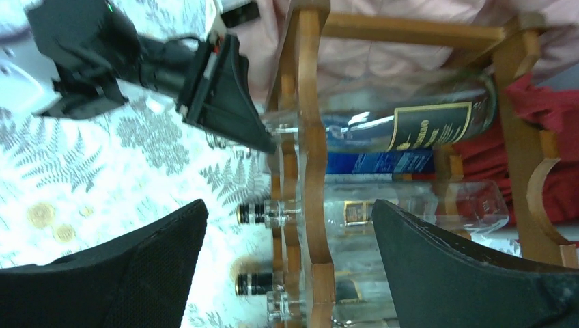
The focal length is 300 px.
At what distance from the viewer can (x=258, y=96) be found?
17.02 inches

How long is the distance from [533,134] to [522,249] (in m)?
0.107

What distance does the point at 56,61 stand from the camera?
0.262 metres

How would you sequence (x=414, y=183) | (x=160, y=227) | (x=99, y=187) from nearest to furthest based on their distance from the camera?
(x=160, y=227), (x=414, y=183), (x=99, y=187)

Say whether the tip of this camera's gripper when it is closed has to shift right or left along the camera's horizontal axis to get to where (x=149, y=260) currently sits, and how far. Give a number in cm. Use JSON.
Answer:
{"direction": "left", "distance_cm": 4.2}

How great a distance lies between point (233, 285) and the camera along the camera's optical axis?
43.3 cm

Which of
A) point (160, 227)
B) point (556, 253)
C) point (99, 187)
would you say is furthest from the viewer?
point (99, 187)

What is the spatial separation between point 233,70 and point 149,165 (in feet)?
0.759

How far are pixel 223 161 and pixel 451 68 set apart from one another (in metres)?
0.330

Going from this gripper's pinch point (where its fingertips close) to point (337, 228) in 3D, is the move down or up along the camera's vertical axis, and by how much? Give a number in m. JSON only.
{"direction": "down", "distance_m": 0.047}

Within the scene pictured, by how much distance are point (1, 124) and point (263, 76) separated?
14.76 inches

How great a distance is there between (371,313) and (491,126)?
23.8 cm

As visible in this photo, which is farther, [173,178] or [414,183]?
[173,178]

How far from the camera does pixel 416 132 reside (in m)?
0.296

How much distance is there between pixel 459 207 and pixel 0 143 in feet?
2.027

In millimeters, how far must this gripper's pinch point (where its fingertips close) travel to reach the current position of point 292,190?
177

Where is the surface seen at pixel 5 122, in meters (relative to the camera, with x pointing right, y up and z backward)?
(-0.405, 0.063, -0.412)

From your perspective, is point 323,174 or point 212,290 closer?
point 323,174

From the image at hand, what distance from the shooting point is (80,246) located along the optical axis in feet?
1.330

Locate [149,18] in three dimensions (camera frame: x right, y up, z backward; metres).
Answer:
(-0.230, 0.241, -0.473)

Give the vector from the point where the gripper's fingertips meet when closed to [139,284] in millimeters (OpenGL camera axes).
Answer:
(-42, -14, 68)

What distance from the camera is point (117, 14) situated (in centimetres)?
25.0

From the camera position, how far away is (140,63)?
11.41 inches

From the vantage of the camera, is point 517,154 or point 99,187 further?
point 99,187

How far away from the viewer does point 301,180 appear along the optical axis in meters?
0.233

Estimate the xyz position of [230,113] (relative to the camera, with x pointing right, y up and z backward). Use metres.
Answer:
(-0.063, 0.055, -0.300)

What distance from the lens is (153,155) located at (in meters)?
0.441
